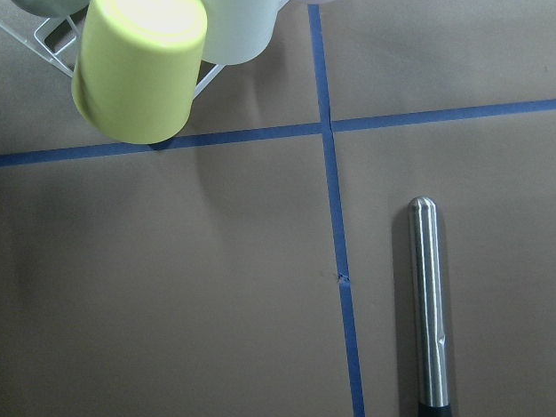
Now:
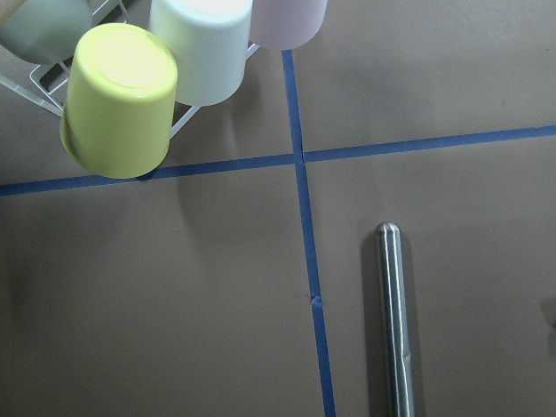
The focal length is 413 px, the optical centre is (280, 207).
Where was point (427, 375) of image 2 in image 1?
[460, 359]
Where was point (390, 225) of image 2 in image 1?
[425, 199]
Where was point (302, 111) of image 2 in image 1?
[330, 76]
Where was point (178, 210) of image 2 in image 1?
[196, 182]
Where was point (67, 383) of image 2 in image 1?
[80, 366]
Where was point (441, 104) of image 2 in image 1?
[480, 70]
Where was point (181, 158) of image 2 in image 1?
[200, 126]
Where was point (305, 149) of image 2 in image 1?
[334, 118]
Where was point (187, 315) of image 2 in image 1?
[207, 294]
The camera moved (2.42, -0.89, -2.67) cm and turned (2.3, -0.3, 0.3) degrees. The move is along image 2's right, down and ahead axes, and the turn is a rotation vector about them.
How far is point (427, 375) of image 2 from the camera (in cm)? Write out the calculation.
Match in image 1: (460, 359)
Lens distortion: small
With the camera's turn undone = (460, 359) rotated by (-2.3, 0.3, -0.3) degrees = (466, 378)
Parallax in x = 466 - 427 = 39 px
Pixels from centre = 466 - 280 = 186 px
Depth = (focal length * move right - pixels from centre * move ahead) / parallax = (413 * 2.42 - 186 * (-2.67)) / 39 = (999.46 - (-496.62)) / 39 = 1496.08 / 39 = 38.4 cm
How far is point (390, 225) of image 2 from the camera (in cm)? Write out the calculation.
Match in image 1: (425, 199)
Lens distortion: small
With the camera's turn undone = (425, 199) rotated by (-2.3, 0.3, -0.3) degrees = (427, 215)
Parallax in x = 427 - 390 = 37 px
Pixels from centre = 427 - 280 = 147 px
Depth = (focal length * move right - pixels from centre * move ahead) / parallax = (413 * 2.42 - 147 * (-2.67)) / 37 = (999.46 - (-392.49)) / 37 = 1391.95 / 37 = 37.6 cm
